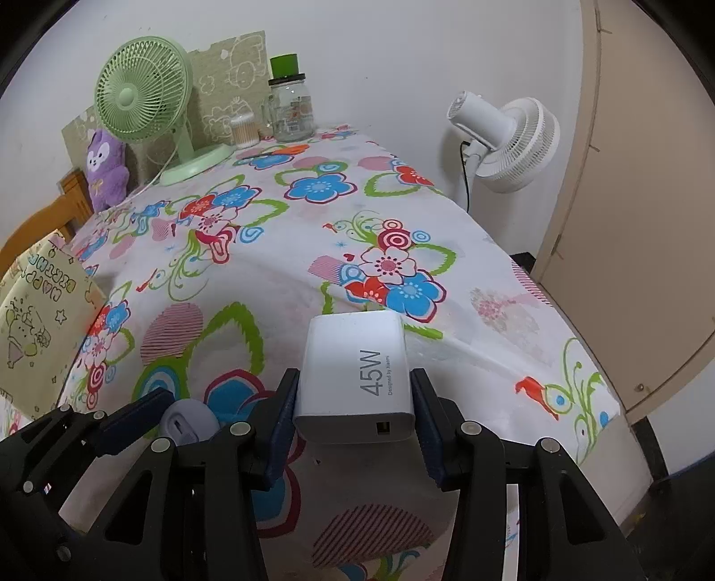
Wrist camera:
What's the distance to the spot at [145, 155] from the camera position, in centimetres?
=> That's 45.7 cm.
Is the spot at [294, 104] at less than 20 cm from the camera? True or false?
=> false
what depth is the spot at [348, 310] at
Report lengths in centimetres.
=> The depth is 16.6 cm.
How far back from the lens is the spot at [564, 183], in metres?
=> 0.782 m, roughly.
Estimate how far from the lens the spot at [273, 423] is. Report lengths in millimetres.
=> Estimated at 80 mm.
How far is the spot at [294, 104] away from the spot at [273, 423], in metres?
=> Around 0.531 m, point to point.
